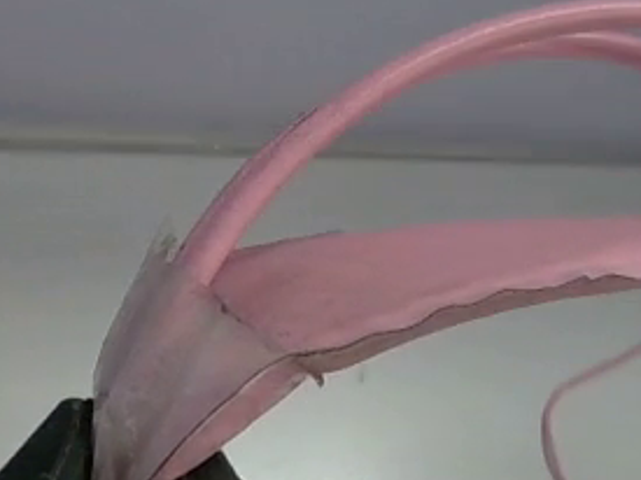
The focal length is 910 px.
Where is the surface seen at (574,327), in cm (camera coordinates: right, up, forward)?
(20.0, -7.2, 77.0)

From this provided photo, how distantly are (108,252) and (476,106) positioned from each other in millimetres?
330

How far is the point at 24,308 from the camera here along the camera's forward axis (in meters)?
0.596

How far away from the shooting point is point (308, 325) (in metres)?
0.126

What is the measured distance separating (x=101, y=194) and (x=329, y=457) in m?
0.253

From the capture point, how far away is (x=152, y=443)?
0.107 meters

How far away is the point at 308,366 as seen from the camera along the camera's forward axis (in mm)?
119

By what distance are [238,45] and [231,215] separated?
52.7cm

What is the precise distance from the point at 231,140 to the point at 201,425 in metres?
0.642

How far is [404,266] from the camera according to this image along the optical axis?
5.71 inches

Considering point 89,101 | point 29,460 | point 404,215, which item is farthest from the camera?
point 404,215

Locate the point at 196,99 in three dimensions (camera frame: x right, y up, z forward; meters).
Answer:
(-0.094, 0.105, 0.691)

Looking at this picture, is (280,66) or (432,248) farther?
(280,66)

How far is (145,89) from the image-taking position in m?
0.667

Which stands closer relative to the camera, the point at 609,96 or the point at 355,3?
the point at 355,3

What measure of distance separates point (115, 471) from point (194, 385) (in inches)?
0.57

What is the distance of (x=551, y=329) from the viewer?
2.492 ft

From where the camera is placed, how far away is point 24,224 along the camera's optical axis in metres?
0.630

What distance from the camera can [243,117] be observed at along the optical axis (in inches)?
28.54

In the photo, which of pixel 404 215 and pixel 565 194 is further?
pixel 565 194

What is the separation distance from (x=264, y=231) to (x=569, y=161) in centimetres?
31.6

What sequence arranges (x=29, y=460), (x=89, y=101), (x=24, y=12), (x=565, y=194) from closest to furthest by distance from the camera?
1. (x=29, y=460)
2. (x=24, y=12)
3. (x=89, y=101)
4. (x=565, y=194)

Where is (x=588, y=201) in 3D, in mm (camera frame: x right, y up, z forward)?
(230, 31, 853)
